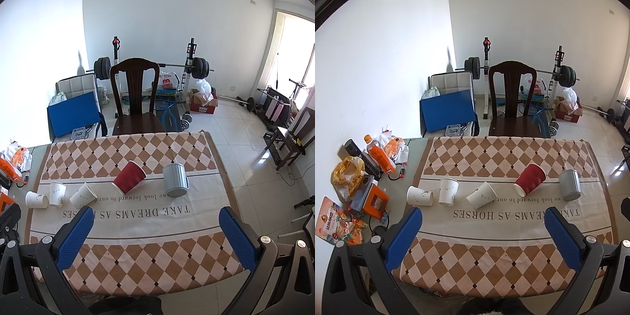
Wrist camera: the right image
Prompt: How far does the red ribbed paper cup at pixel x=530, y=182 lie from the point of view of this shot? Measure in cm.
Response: 49.8 cm

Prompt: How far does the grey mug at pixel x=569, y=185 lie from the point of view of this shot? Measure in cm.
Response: 46.1 cm

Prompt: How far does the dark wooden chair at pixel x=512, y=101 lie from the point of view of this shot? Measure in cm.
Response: 128.1 cm

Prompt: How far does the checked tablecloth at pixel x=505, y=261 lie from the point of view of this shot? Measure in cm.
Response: 38.9 cm

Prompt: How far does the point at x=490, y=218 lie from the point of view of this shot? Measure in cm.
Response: 49.7 cm

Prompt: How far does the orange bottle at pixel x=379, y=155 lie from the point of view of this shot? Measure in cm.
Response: 56.1 cm

